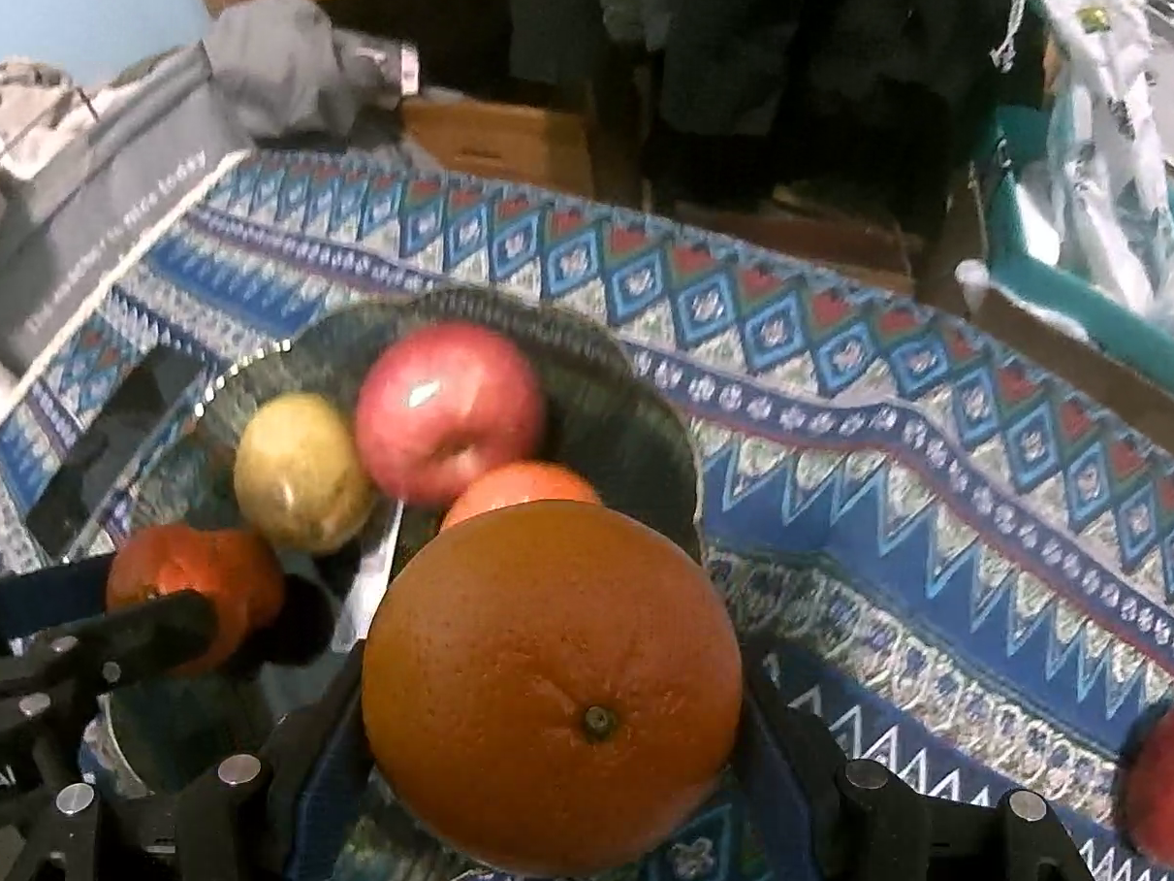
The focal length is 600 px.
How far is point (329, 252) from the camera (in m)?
0.35
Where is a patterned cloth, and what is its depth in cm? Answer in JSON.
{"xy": [983, 572], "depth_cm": 18.4}
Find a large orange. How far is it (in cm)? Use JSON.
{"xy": [553, 673], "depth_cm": 7.7}
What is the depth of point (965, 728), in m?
0.16
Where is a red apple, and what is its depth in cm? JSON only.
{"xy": [450, 407], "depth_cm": 20.3}
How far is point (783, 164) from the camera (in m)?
0.64
